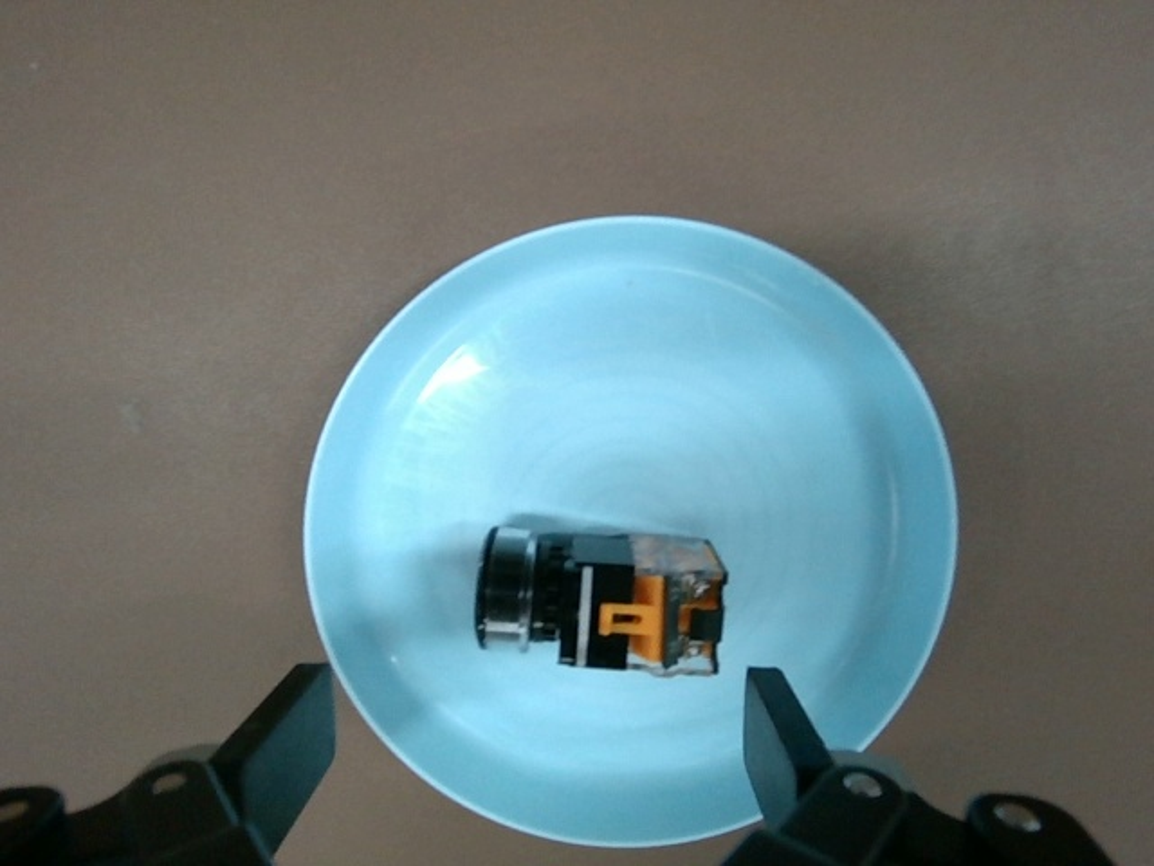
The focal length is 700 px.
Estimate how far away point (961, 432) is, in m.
0.213
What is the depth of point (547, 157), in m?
0.201
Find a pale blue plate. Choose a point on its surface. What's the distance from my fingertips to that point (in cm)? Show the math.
Where the fingertips would meet: at (538, 705), depth ~ 16.4 cm
Pale blue plate: at (655, 374), depth ~ 20.3 cm
Ahead = object depth - fingertip depth = 20.3 - 16.4 = 3.9 cm
Right of the fingertips ~ 3.1 cm
Down from the fingertips ~ -8.2 cm
Distance = sqrt(ahead**2 + right**2 + down**2) = sqrt(3.9**2 + 3.1**2 + (-8.2)**2) = 9.6 cm
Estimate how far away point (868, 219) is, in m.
0.204
